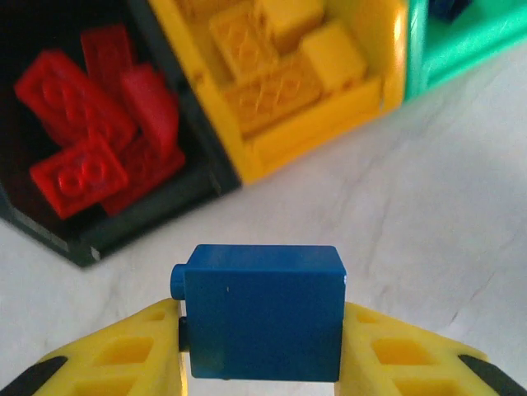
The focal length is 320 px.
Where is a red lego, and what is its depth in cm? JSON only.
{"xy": [85, 173], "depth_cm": 19.8}
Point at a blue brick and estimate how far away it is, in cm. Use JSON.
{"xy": [266, 304], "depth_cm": 8.0}
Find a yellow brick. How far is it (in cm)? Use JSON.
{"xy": [339, 63], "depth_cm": 21.4}
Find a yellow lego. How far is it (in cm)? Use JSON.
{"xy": [248, 53], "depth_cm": 22.5}
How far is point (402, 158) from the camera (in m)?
0.245
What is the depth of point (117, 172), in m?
0.201
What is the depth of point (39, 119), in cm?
22.3
